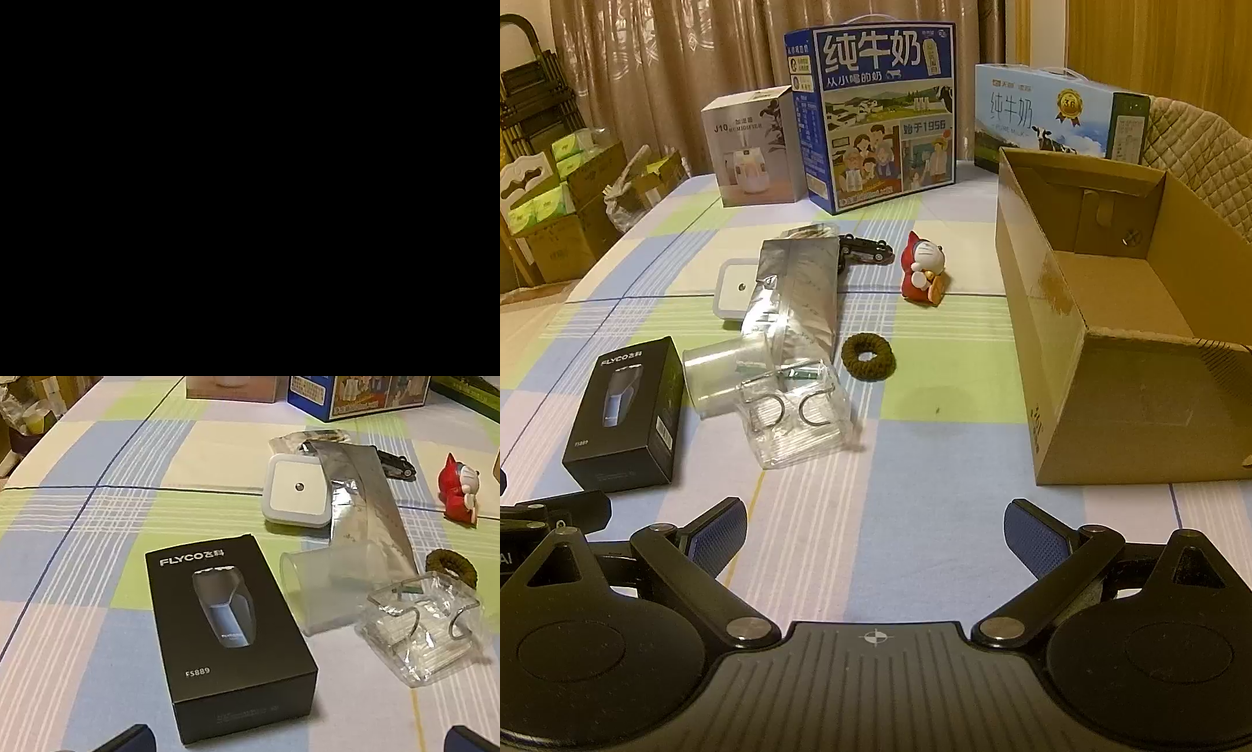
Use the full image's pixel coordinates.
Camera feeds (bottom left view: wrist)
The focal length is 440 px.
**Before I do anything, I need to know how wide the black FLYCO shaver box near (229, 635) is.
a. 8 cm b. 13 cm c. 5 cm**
a

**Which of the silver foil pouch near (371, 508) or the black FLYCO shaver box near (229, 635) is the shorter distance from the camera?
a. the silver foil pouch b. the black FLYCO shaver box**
b

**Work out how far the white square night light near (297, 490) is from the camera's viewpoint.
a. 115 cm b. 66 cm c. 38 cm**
c

